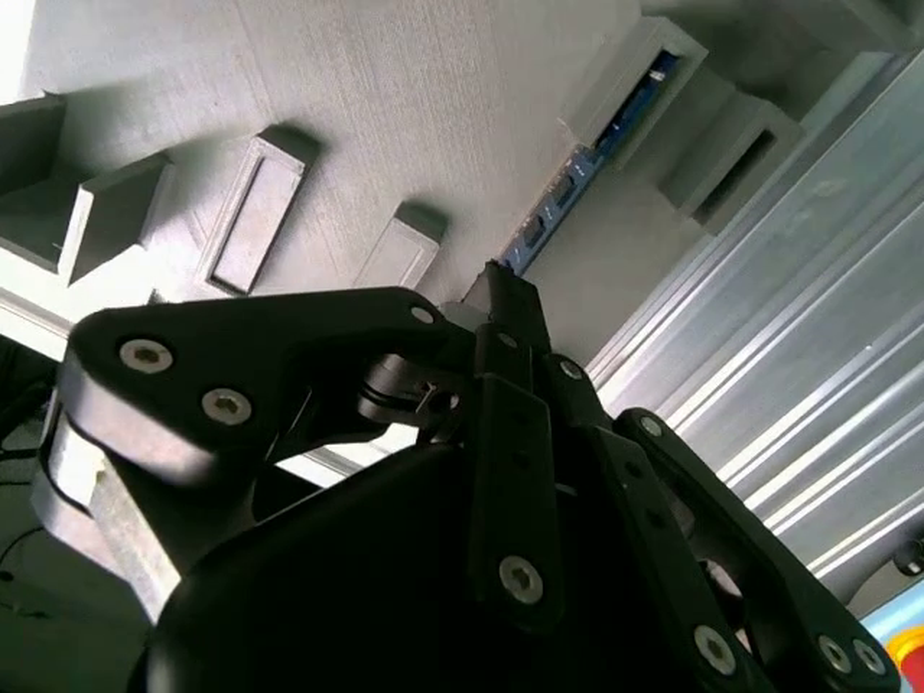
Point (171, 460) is 131 millimeters above the work surface.
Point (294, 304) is 94 millimeters above the work surface.
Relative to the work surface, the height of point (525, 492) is 125 millimeters.
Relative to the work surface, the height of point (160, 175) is 0 millimeters.
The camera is 185 millimeters above the work surface.
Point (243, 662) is 154 millimeters above the work surface.
